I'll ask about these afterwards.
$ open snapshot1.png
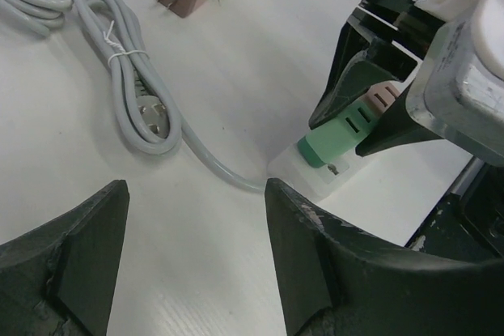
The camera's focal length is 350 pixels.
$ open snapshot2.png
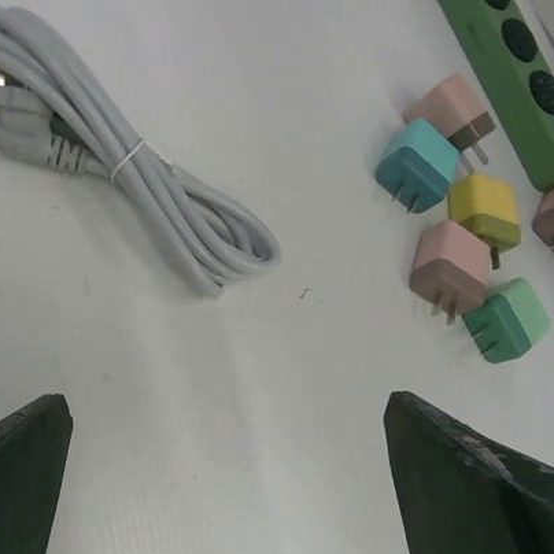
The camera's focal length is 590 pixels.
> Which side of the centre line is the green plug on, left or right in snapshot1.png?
Right.
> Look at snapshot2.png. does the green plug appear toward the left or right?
Right.
